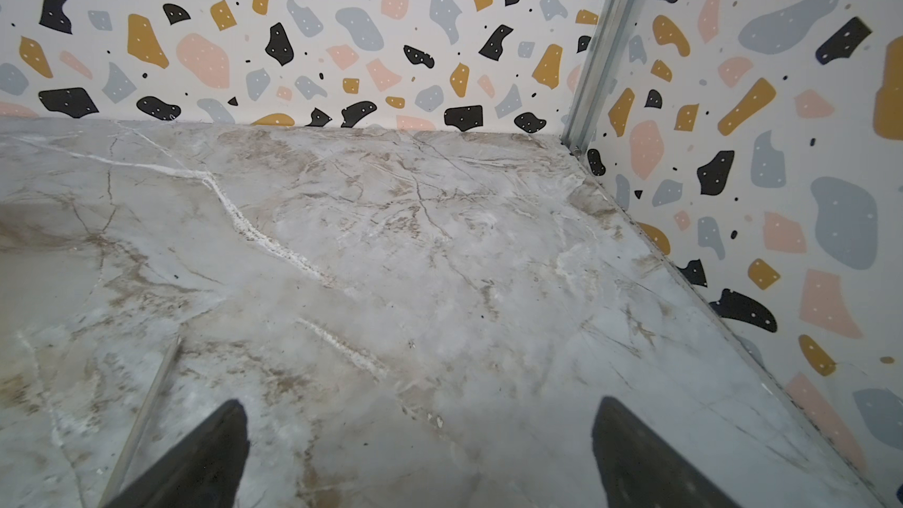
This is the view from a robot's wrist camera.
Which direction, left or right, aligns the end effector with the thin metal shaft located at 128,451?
Left
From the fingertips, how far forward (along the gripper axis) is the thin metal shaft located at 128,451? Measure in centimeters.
4.3 centimetres
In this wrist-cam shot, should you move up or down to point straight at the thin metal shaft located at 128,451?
Down
